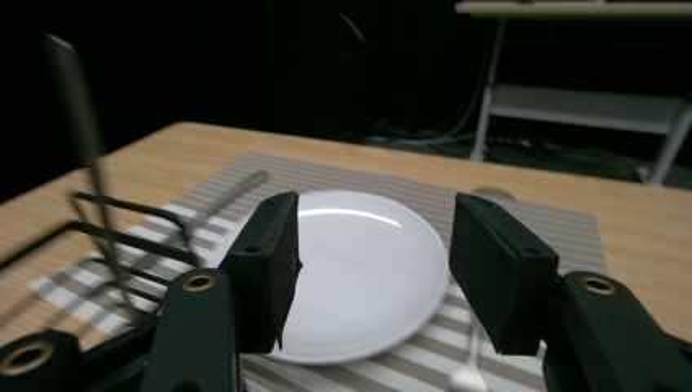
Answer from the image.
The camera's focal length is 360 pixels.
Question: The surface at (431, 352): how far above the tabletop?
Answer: 0 centimeters

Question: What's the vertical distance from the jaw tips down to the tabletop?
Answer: 16 centimeters

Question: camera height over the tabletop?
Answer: 22 centimeters

